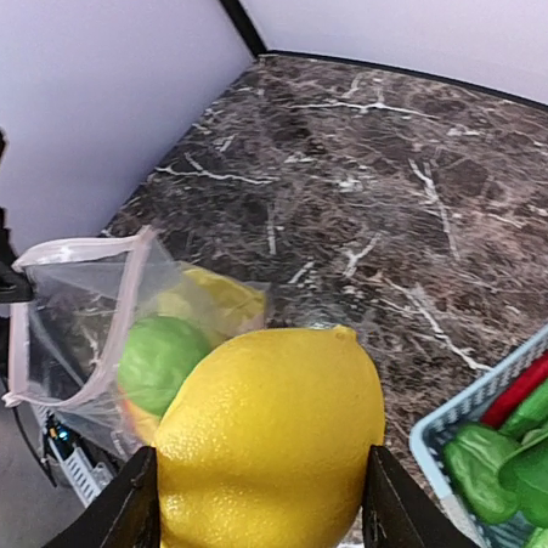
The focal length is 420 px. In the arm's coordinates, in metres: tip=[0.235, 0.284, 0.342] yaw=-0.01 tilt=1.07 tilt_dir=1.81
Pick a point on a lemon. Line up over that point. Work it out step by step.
Lemon: at (266, 433)
Where the gripper would land: (263, 468)
Offset right in the picture ≈ 0.007 m
Offset up in the picture ≈ 0.007 m
Picture right, in the arm's axes = (cos(yaw), sin(yaw)) = (cos(-0.01), sin(-0.01)) = (1.000, -0.010)
Picture up, in the arm's axes = (-sin(yaw), cos(yaw)) = (0.010, 1.000)
Move = offset right * picture right + offset up * picture up = 0.007 * (1.000, -0.010) + 0.007 * (0.010, 1.000) = (0.007, 0.007) m
Goal = tip + move = (0.235, 0.284) + (0.007, 0.007) = (0.242, 0.291) m
Distance to move = sqrt(0.007^2 + 0.007^2) = 0.010 m
Lined up already (within 0.02 m)? 0.010 < 0.02, so yes
